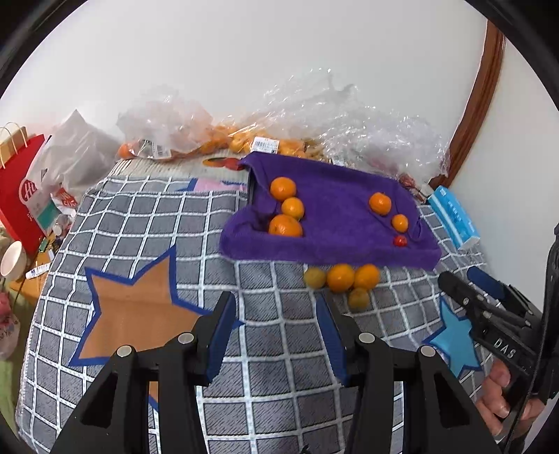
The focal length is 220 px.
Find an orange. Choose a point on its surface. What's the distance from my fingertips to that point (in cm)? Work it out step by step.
Where the fingertips would meet: at (275, 298), depth ≈ 13.1 cm
Orange: at (340, 276), depth ≈ 23.4 cm
Ahead = object depth - fingertip depth = 23.4 - 13.1 = 10.3 cm
Right of the fingertips ≈ 7.4 cm
Down from the fingertips ≈ 0.4 cm
Total distance = √(ahead² + right² + down²) = √(10.3² + 7.4² + 0.4²) = 12.7 cm
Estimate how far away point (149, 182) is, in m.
0.302
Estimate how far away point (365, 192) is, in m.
0.401
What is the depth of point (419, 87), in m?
0.371
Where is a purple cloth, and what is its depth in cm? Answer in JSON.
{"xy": [342, 231], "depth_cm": 31.5}
